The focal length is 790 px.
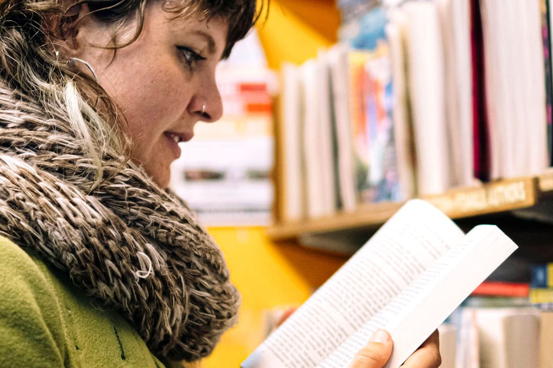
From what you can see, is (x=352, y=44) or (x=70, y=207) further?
(x=352, y=44)

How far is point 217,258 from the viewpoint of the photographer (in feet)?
2.89

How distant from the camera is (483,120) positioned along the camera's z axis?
1.04 m

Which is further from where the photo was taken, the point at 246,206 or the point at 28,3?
the point at 246,206

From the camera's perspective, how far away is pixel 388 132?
1.32 meters

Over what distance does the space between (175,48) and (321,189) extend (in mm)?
770

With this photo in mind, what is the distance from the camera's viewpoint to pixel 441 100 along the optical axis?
1132 millimetres

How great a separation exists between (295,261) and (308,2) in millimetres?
615

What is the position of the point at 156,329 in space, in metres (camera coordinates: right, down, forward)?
(-0.12, 0.14, 0.79)

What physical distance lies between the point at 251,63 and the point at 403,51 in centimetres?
62

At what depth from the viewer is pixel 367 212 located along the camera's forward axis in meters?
1.32

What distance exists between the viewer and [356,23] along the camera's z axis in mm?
1682

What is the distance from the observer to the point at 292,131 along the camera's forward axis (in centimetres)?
167

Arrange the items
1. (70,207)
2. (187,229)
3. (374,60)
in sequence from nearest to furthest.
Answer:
1. (70,207)
2. (187,229)
3. (374,60)

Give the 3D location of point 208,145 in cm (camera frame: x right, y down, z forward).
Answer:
(-15, -8, 172)

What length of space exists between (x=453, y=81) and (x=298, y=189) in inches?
24.2

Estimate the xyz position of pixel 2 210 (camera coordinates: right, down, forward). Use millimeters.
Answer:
(-231, 22, 668)

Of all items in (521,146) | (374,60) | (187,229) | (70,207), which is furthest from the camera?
(374,60)

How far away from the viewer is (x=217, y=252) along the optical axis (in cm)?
88

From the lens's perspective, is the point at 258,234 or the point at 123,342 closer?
the point at 123,342

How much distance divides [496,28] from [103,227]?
22.5 inches

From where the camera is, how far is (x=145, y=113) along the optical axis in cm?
84

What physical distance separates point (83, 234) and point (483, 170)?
0.56 m
